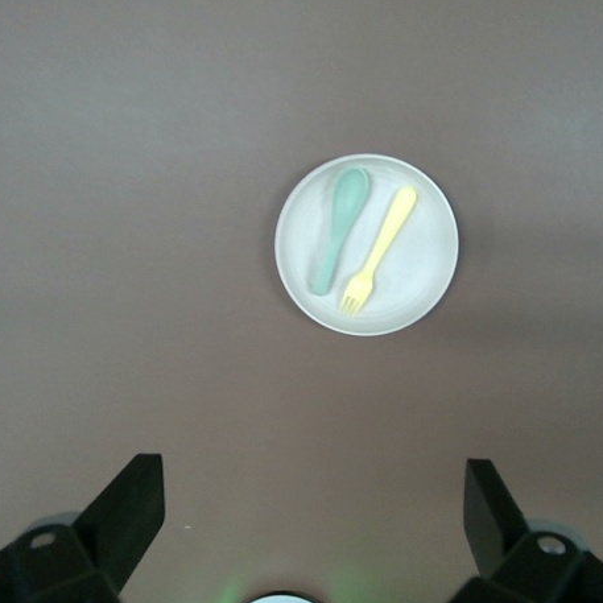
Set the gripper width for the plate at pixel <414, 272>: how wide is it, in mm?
Best guess: 203 millimetres.
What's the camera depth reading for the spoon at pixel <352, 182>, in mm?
It's roughly 557 millimetres from the lens.
